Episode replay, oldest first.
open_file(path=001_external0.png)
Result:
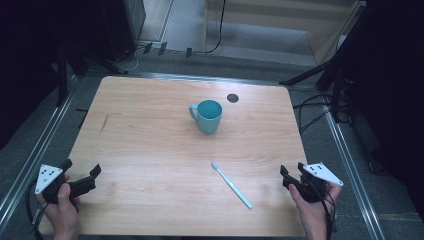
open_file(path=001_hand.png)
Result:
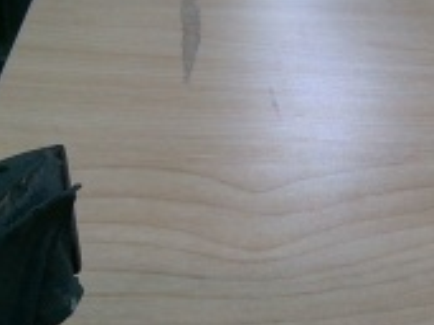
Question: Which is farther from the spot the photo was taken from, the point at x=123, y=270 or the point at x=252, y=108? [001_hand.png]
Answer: the point at x=252, y=108

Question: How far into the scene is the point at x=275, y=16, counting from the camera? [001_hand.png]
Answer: 28.5 centimetres

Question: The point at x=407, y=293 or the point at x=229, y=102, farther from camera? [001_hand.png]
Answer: the point at x=229, y=102

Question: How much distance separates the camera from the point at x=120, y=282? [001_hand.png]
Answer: 15.3 centimetres

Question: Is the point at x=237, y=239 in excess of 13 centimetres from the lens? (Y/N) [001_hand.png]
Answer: Y

